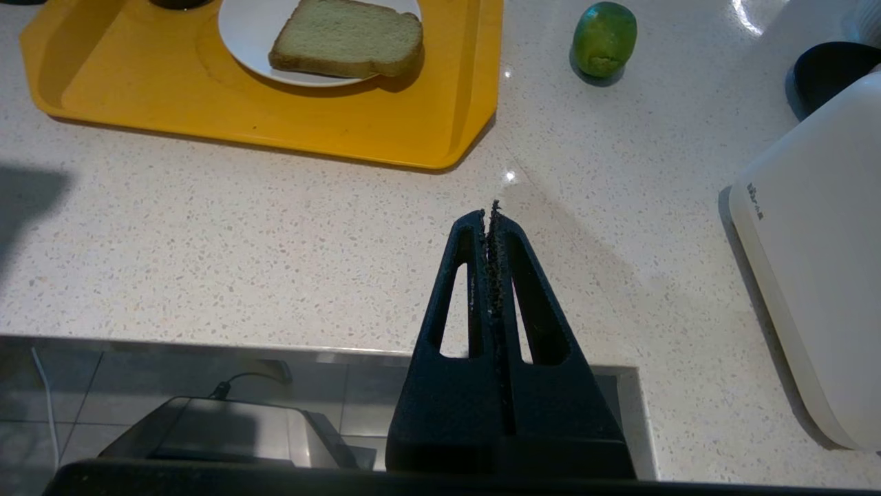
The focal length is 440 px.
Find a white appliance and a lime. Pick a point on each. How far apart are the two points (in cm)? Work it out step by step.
White appliance: pixel (818, 255), depth: about 30.9 cm
Lime: pixel (603, 38), depth: about 43.7 cm
Offset in the image plane: about 23.8 cm
Depth offset = 43.7 - 30.9 = 12.8 cm
Total distance = sqrt(offset in the image plane^2 + depth offset^2) = sqrt(23.8^2 + 12.8^2) = 27.0 cm
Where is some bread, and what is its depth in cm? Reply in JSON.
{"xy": [345, 37], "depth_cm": 42.4}
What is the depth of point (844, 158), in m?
0.293
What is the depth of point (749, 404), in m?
0.337
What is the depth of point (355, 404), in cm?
110.1
